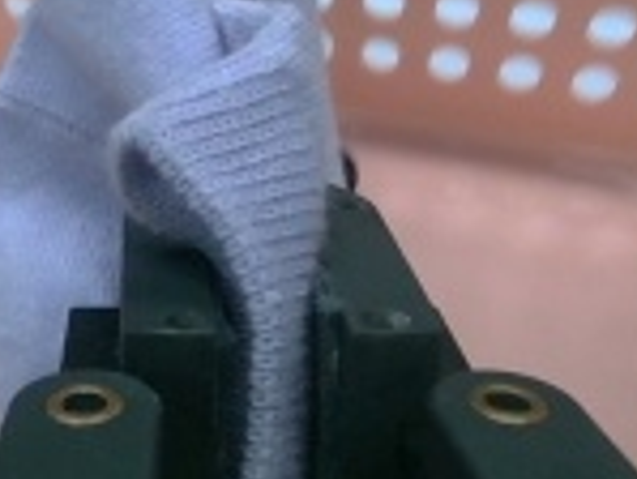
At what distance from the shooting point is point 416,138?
0.224 meters

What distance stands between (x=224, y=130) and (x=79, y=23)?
2.9cm

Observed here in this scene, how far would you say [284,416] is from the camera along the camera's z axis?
0.088 meters

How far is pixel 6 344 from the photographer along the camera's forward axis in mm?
125

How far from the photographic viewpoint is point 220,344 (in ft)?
0.264

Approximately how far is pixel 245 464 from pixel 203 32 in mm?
47

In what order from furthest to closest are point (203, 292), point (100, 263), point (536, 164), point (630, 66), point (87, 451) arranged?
point (536, 164)
point (630, 66)
point (100, 263)
point (203, 292)
point (87, 451)

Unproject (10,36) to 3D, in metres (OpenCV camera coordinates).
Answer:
(-0.080, -0.053, 0.230)

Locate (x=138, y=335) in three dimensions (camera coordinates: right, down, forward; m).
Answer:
(-0.015, 0.008, 0.078)

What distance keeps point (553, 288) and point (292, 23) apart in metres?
0.122

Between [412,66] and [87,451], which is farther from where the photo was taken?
[412,66]

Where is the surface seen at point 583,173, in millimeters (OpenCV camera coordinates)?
(58, -15, 218)

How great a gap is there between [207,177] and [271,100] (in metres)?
0.011

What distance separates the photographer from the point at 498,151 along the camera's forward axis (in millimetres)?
222

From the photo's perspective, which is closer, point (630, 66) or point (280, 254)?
point (280, 254)

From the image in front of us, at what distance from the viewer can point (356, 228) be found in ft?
0.345

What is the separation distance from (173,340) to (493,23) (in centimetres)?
13.8

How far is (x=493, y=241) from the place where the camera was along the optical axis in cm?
21.0

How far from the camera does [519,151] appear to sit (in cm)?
22.1

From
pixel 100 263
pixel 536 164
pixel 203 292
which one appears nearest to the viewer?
pixel 203 292

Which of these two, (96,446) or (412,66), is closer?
(96,446)

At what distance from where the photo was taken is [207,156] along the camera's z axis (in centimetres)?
9.0
